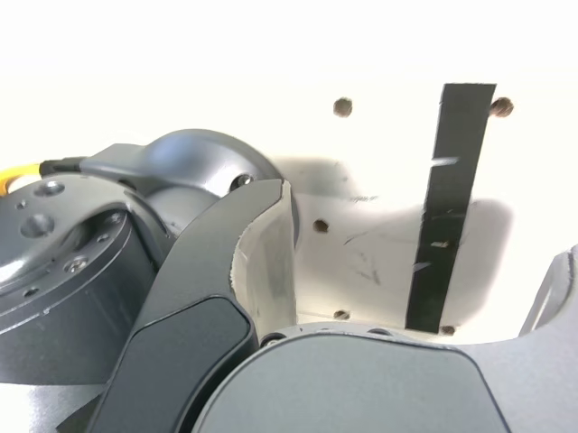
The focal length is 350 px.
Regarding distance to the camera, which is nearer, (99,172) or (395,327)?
(99,172)

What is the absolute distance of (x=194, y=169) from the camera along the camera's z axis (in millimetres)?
177

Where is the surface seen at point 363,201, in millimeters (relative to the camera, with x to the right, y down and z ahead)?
(40, -8, 185)

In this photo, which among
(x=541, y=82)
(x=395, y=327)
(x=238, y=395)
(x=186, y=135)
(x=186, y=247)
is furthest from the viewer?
(x=395, y=327)

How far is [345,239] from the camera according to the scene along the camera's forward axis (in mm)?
201

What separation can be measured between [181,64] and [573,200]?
0.192 m

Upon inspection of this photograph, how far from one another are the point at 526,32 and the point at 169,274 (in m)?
0.150

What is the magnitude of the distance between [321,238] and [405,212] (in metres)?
0.050

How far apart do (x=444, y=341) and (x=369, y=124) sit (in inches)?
5.97

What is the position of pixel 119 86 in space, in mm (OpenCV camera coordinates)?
(-88, -69, 184)

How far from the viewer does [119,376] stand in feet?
0.205

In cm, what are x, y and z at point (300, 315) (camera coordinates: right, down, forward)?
(1.0, 6.9, 24.6)

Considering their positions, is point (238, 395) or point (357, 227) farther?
point (357, 227)

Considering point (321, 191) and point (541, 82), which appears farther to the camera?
point (321, 191)

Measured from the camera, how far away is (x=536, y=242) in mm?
172

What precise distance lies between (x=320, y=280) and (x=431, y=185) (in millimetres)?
91

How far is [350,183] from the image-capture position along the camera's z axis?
0.594ft

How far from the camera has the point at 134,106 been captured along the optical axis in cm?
18.9

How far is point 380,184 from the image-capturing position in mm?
177

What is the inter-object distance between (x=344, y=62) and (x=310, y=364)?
0.132 meters

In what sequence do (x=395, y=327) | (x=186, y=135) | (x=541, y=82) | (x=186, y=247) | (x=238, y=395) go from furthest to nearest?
(x=395, y=327), (x=186, y=135), (x=541, y=82), (x=186, y=247), (x=238, y=395)

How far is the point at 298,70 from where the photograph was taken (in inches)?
6.20

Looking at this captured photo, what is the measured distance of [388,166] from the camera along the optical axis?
17.1 cm
